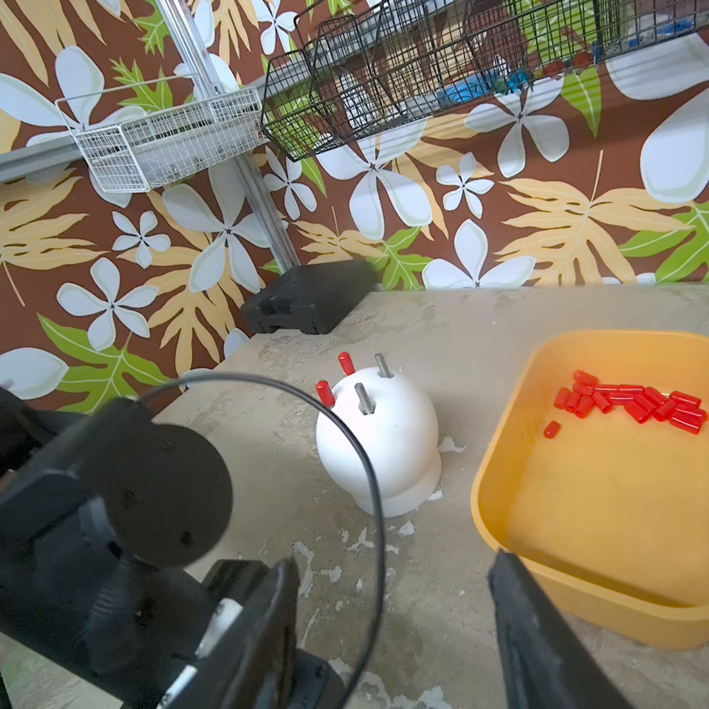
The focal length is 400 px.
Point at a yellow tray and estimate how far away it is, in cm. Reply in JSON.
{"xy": [627, 620], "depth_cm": 22.7}
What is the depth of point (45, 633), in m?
0.18
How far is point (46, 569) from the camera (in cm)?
16.1
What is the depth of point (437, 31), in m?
0.54
